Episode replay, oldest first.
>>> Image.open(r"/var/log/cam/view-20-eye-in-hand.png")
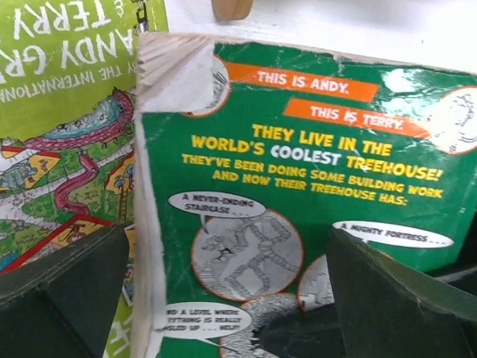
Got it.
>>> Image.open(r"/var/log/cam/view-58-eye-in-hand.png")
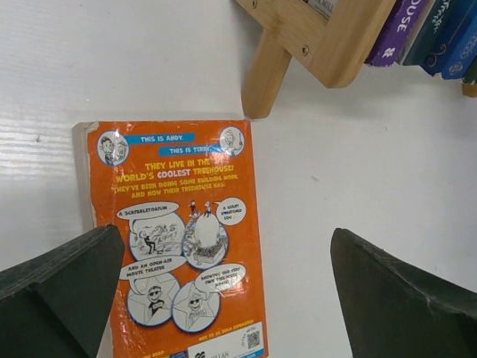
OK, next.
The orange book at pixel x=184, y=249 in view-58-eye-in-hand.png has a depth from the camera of 27 centimeters.
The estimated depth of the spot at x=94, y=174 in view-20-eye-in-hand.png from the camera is 16 centimeters.
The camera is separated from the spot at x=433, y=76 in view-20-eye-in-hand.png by 12 centimeters.
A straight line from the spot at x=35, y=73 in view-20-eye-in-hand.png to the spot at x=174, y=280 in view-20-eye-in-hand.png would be 9 centimeters long.
